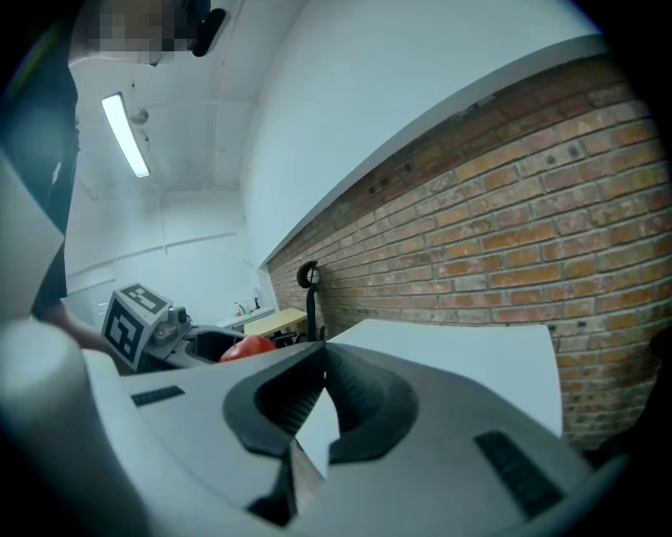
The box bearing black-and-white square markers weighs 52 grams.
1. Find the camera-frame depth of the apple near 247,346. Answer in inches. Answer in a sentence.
Seen from the camera, the apple near 247,346 lies at a depth of 6.4 in.
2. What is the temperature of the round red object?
The temperature of the round red object cannot be determined from the photo.
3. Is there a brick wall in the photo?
Yes, there is a brick wall in the photo.
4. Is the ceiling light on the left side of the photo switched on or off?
The ceiling light is switched on.
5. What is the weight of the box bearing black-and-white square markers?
52 grams.
